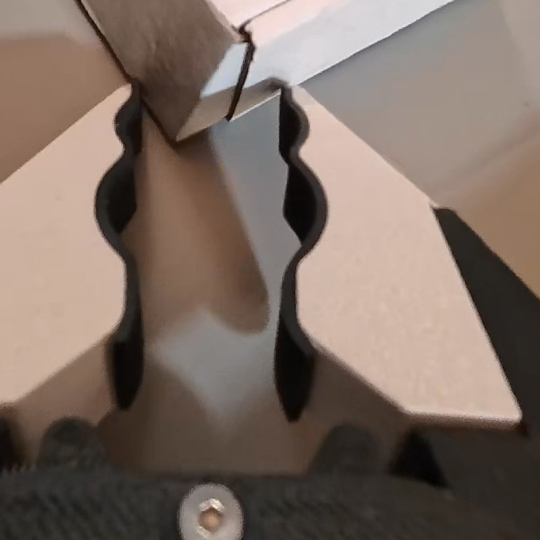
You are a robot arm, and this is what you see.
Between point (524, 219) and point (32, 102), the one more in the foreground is point (32, 102).
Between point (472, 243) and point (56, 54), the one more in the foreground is point (472, 243).
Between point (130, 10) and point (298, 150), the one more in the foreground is point (298, 150).
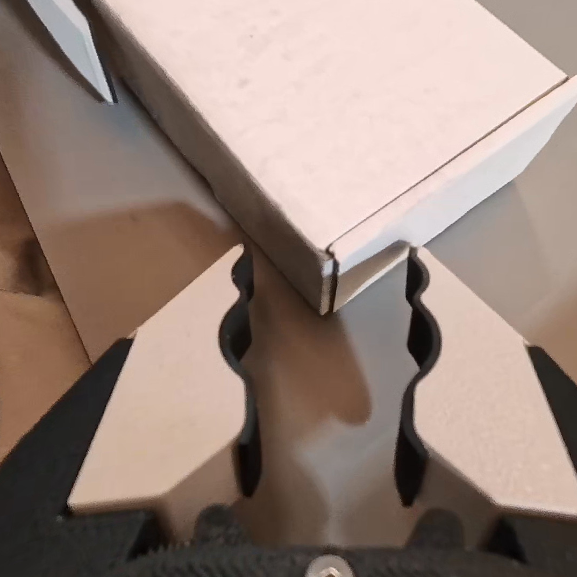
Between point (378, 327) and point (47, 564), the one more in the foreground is point (47, 564).
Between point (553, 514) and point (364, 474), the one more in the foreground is point (553, 514).
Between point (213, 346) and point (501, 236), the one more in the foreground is point (213, 346).
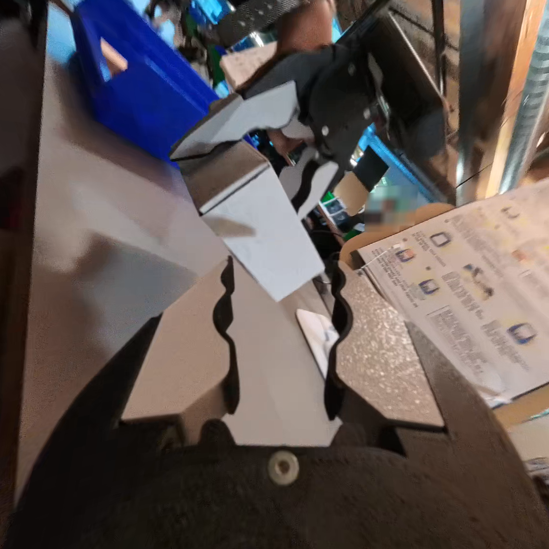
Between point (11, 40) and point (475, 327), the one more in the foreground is point (475, 327).
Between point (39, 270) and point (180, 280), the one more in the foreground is point (39, 270).
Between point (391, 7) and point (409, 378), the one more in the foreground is point (409, 378).
